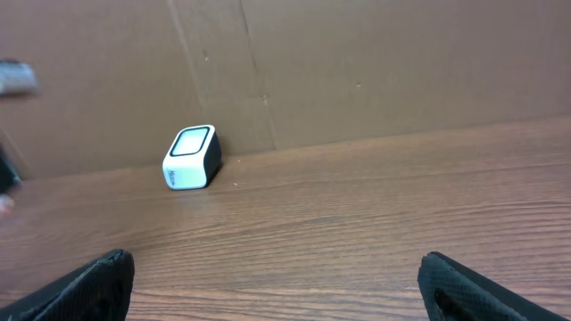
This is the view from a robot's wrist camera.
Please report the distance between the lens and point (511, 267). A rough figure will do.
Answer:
~28 centimetres
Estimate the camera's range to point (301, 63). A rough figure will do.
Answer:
~57 centimetres
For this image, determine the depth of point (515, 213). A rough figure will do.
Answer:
~34 centimetres
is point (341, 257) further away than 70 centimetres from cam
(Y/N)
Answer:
N
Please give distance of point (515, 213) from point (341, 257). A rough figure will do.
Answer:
~21 centimetres
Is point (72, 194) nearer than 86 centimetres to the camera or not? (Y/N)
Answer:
Y
